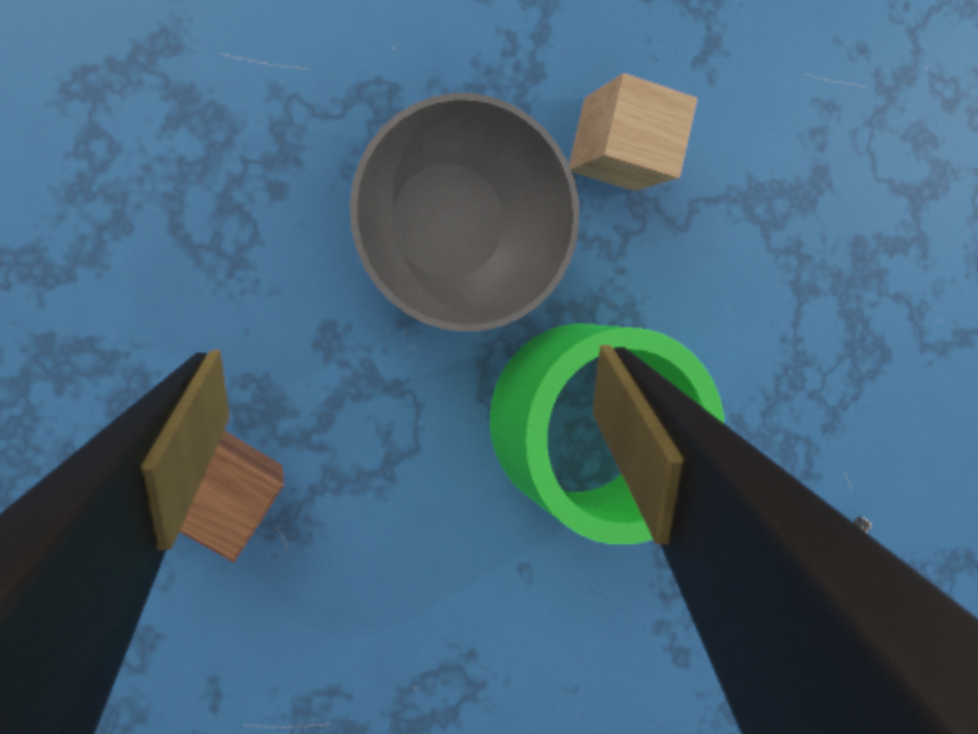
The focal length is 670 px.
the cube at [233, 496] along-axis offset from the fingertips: 9.1 cm
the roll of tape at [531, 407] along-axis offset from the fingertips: 11.6 cm
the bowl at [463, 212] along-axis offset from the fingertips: 18.7 cm
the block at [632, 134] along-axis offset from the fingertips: 18.0 cm
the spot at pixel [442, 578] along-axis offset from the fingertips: 12.1 cm
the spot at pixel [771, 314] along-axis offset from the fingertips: 20.3 cm
